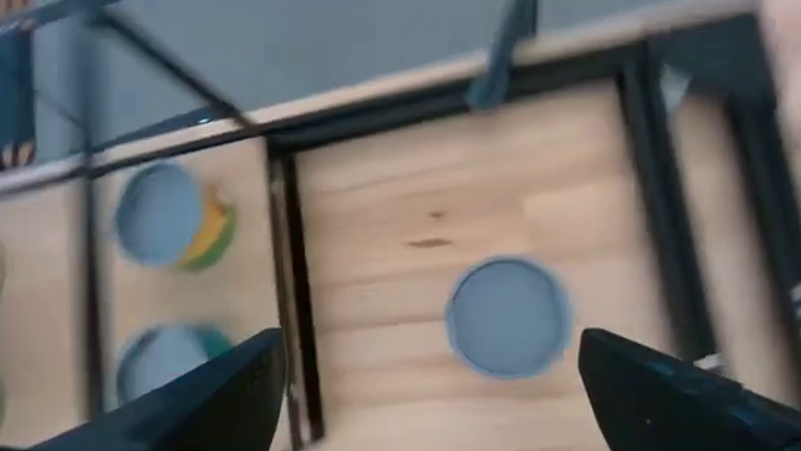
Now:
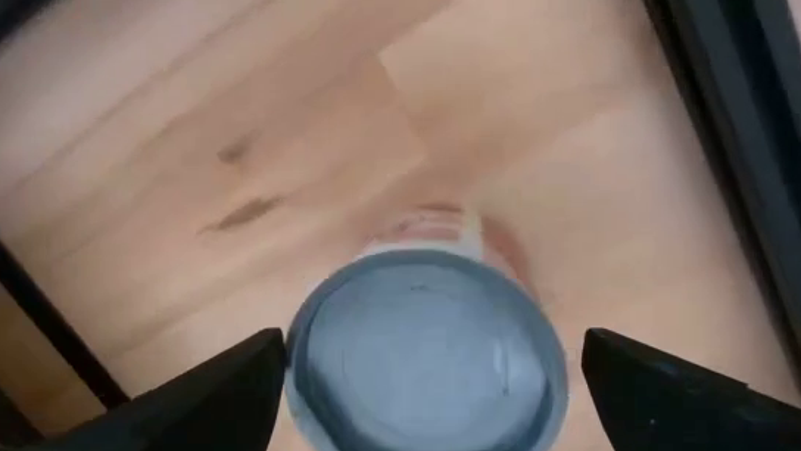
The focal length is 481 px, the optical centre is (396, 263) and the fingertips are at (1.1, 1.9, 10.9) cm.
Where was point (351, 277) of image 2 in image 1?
[481, 268]
